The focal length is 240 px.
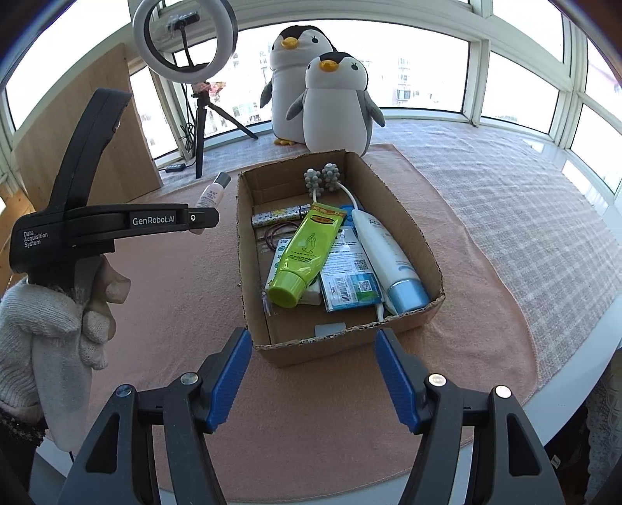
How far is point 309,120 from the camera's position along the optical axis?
35.2 cm

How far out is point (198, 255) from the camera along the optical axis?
313mm

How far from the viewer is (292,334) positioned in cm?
22.8

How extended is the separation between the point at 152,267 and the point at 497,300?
1.567ft

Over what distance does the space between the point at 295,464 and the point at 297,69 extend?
596 mm

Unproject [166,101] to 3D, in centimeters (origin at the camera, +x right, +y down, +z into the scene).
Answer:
(-34.4, -39.8, 38.3)

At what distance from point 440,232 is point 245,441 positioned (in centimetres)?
33.6

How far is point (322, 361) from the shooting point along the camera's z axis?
21.4 cm

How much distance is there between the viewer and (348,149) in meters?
0.370

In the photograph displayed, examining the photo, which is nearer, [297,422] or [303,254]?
[297,422]

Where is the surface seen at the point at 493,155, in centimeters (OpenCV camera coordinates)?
(47.0, -29.7, 43.5)

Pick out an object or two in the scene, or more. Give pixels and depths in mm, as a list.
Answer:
- cardboard box (394, 204): 248 mm

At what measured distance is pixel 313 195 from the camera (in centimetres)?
32.2

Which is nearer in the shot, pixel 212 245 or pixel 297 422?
pixel 297 422

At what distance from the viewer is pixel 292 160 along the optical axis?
0.315 metres

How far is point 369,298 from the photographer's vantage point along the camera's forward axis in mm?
216

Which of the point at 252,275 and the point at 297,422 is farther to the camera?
the point at 252,275

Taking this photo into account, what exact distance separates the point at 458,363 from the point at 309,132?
1.329ft
